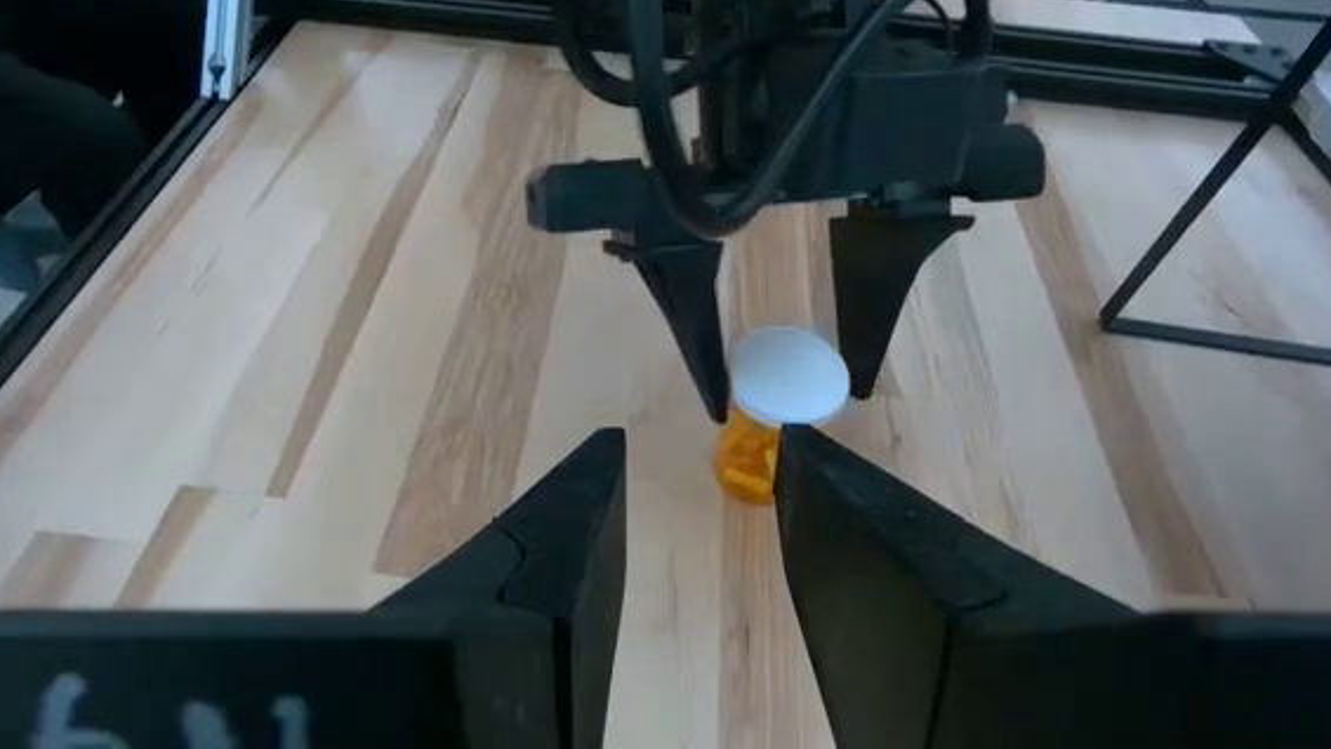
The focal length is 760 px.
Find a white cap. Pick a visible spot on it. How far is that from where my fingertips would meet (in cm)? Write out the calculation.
Where the fingertips would meet: at (706, 458), depth ≈ 10.9 cm
White cap: at (792, 382), depth ≈ 27.9 cm
Ahead = object depth − fingertip depth = 27.9 − 10.9 = 17.0 cm
Right of the fingertips ≈ 4.8 cm
Down from the fingertips ≈ 0.1 cm
Straight-line distance = √(ahead² + right² + down²) = √(17.0² + 4.8² + 0.1²) = 17.7 cm
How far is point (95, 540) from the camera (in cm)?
29.0
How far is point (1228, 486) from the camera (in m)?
0.34
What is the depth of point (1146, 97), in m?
0.55
